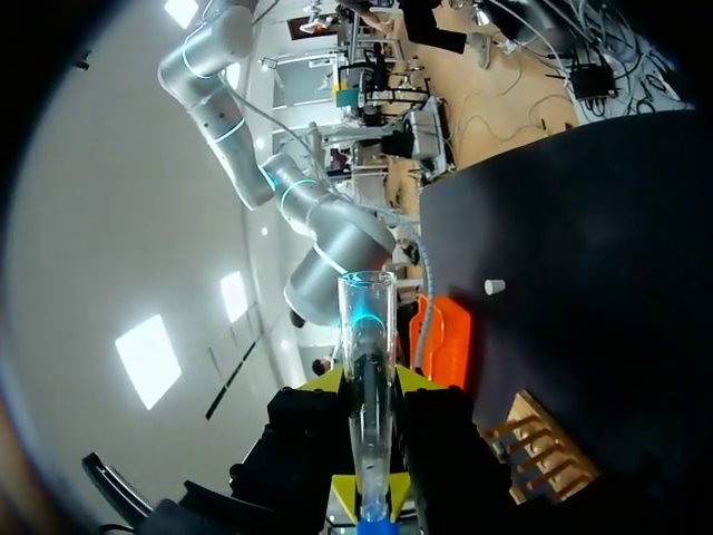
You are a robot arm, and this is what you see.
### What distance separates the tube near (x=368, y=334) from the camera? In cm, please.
Approximately 9.5cm.

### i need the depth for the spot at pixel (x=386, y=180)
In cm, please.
The camera is 480.5cm from the spot at pixel (x=386, y=180).

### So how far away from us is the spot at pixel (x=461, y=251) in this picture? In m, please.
Around 0.443m.

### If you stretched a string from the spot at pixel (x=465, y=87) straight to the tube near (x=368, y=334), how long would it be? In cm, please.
Close to 203.5cm.

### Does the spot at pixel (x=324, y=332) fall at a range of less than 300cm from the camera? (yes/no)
no

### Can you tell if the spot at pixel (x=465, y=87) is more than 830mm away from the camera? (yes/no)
yes

